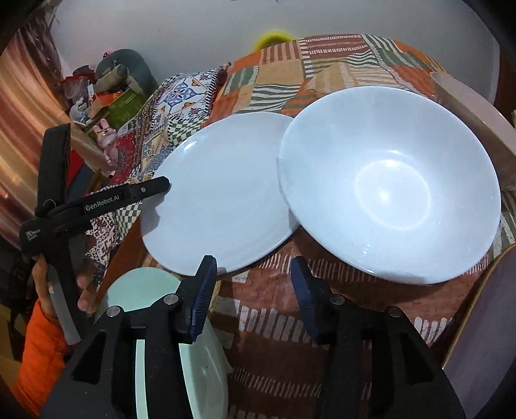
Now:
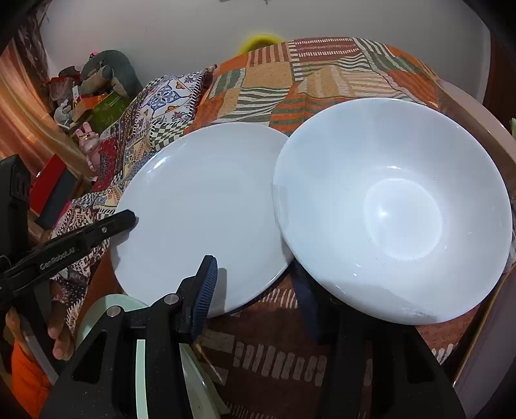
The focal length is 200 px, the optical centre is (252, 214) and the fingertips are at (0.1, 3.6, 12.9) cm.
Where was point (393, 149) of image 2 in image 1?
[389, 134]
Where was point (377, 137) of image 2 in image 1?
[374, 124]
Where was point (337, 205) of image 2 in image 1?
[335, 182]
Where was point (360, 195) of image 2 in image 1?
[358, 175]
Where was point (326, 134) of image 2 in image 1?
[327, 119]
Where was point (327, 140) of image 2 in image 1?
[328, 124]
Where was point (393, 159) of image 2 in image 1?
[389, 143]
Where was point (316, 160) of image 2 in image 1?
[317, 143]
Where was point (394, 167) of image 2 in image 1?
[391, 151]
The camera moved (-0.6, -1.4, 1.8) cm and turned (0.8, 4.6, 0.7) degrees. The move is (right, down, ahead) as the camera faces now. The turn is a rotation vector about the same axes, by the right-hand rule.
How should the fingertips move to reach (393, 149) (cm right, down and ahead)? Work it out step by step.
In image 1: (389, 134)
Lens distortion: significant, but it mostly cancels in the depth
Corrected for the turn = (389, 134) rotated by (-0.8, -4.6, -0.7) degrees = (365, 140)
Parallax in x = 365 - 393 = -28 px
Pixels from centre = 365 - 252 = 113 px
Depth = (focal length * move right - pixels from centre * move ahead) / parallax = (200 * (-0.6) - 113 * 1.8) / (-28) = (-120 - 203.4) / (-28) = -323.4 / (-28) = 11.5 cm
Right of the camera ≈ 10.5 cm
Down from the camera ≈ -4.8 cm
From the fingertips = (right, down, depth) - fingertips = (10.5, -4.8, 11.5) - (0.1, 3.6, 12.9) = (10.4, -8.4, -1.4) cm
If I closed now, would that point be between the fingertips? no
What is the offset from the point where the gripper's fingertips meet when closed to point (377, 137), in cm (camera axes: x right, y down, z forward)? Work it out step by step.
In image 1: (374, 124)
Lens distortion: significant, but it mostly cancels in the depth
Corrected for the turn = (374, 124) rotated by (-0.8, -4.6, -0.7) degrees = (351, 130)
Parallax in x = 351 - 377 = -26 px
Pixels from centre = 351 - 252 = 99 px
Depth = (focal length * move right - pixels from centre * move ahead) / parallax = (200 * (-0.6) - 99 * 1.8) / (-26) = (-120 - 178.2) / (-26) = -298.2 / (-26) = 11.5 cm
Right of the camera ≈ 9.0 cm
Down from the camera ≈ -5.5 cm
From the fingertips = (right, down, depth) - fingertips = (9.0, -5.5, 11.5) - (0.1, 3.6, 12.9) = (8.9, -9.1, -1.4) cm
If I closed now, would that point be between the fingertips? no
